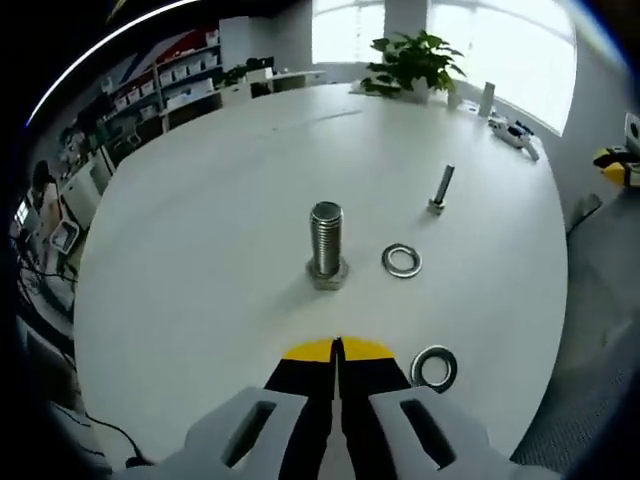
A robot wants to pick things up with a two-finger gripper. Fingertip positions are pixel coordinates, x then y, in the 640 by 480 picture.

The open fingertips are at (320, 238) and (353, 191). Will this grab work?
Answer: No

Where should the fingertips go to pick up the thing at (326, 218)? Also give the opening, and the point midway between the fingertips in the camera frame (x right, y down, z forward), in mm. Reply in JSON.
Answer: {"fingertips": [[303, 224], [351, 273]], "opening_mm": 54, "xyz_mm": [-5, 2, 142]}

